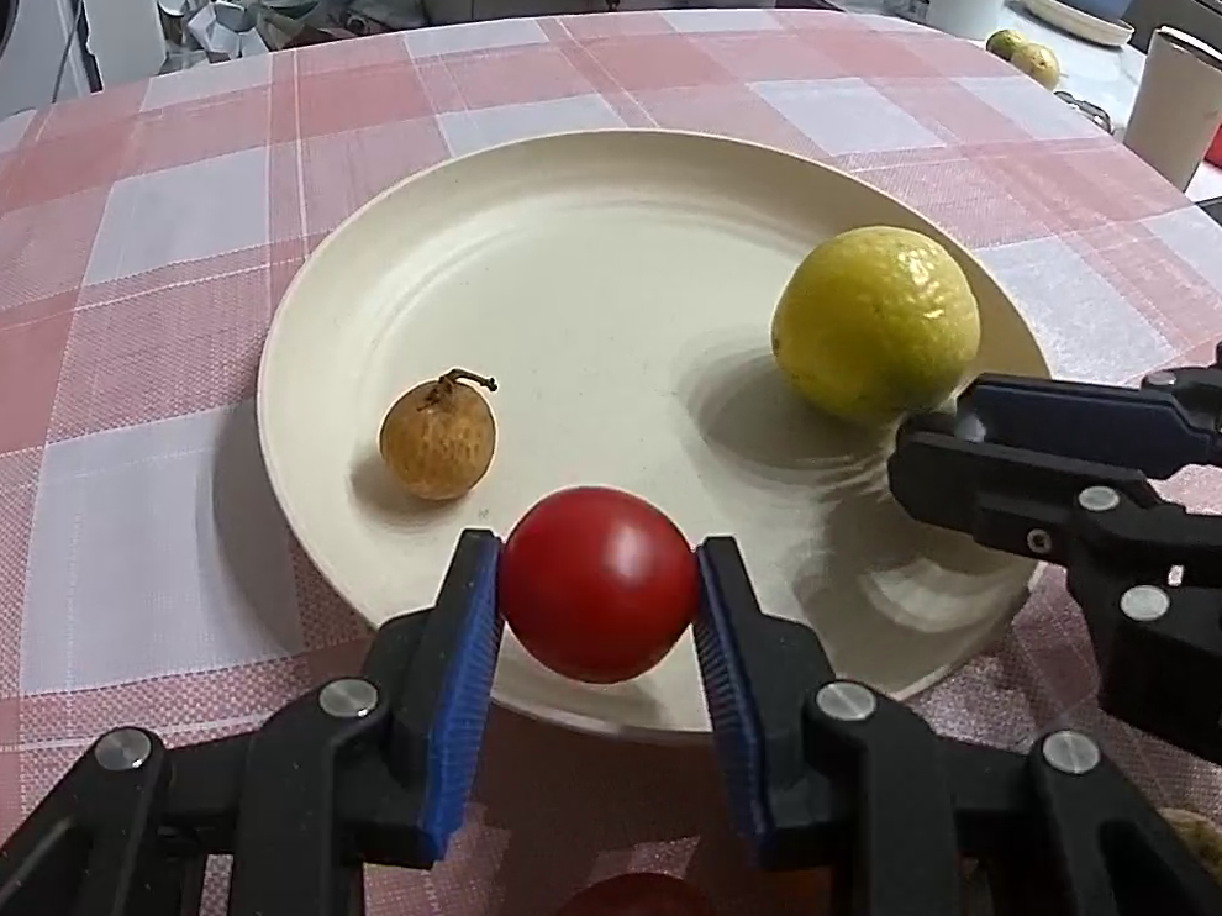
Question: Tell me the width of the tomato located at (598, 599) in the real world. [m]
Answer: I'd say 0.03 metres.

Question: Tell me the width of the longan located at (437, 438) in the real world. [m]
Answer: I'd say 0.03 metres.

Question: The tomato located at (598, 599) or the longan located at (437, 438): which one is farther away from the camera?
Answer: The farther one is the longan.

